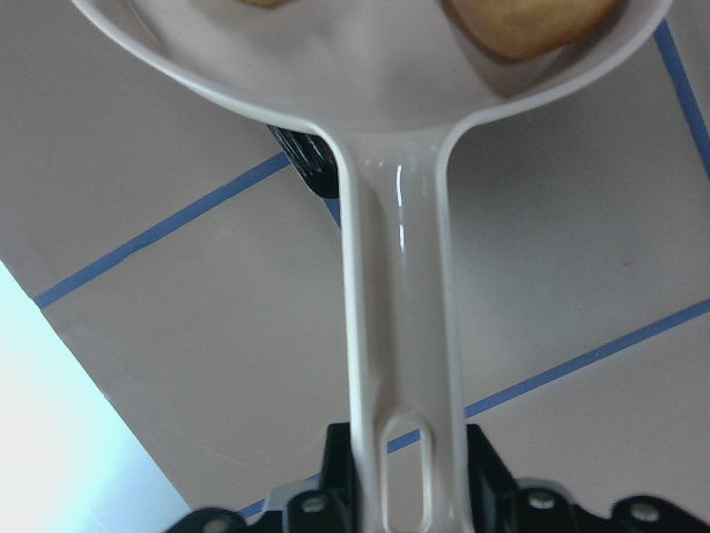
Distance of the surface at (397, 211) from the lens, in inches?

Depth: 5.8 in.

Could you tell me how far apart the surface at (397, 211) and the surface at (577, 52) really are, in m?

Roughly 0.107 m in a straight line.

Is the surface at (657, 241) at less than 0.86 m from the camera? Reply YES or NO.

YES

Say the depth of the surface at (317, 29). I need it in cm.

Maybe 21.2 cm.

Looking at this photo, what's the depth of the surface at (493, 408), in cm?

41.1 cm or so.

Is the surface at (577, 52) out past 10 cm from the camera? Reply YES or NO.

YES

